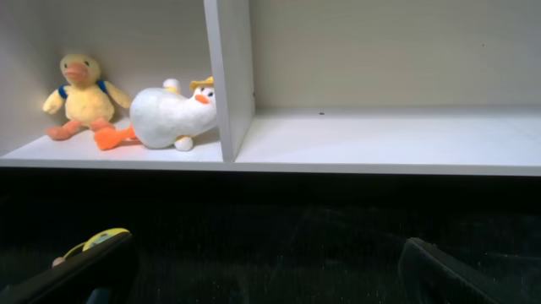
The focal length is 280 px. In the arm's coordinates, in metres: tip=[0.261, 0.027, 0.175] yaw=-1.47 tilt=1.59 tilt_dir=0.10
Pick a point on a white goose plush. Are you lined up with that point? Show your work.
White goose plush: at (172, 117)
Where the gripper would land if it went straight down: below the image
Gap right in the image ≈ -0.122 m
Gap up in the image ≈ 0.234 m
Image right, in the arm's axes = (cos(yaw), sin(yaw)) = (cos(-1.47), sin(-1.47)) = (0.101, -0.995)
Image up, in the arm's axes = (-sin(yaw), cos(yaw)) = (0.995, 0.101)
Move = gap right · image right + gap up · image up = -0.122 · (0.101, -0.995) + 0.234 · (0.995, 0.101) = (0.221, 0.145) m
Goal = tip + move = (0.261, 0.027) + (0.221, 0.145) = (0.482, 0.172) m
Length of the move = √(0.221² + 0.145²) = 0.264 m
Lined up (within 0.02 m)? 0.264 ≥ 0.02, so no
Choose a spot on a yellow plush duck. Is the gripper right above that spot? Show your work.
Yellow plush duck: at (85, 94)
Where the gripper would land if it went straight down: below the image
Gap right in the image ≈ -0.272 m
Gap up in the image ≈ 0.312 m
Image right, in the arm's axes = (cos(yaw), sin(yaw)) = (cos(-1.47), sin(-1.47)) = (0.101, -0.995)
Image up, in the arm's axes = (-sin(yaw), cos(yaw)) = (0.995, 0.101)
Move = gap right · image right + gap up · image up = -0.272 · (0.101, -0.995) + 0.312 · (0.995, 0.101) = (0.283, 0.302) m
Goal = tip + move = (0.261, 0.027) + (0.283, 0.302) = (0.544, 0.329) m
Length of the move = √(0.283² + 0.302²) = 0.414 m
Lined up (within 0.02 m)? 0.414 ≥ 0.02, so no
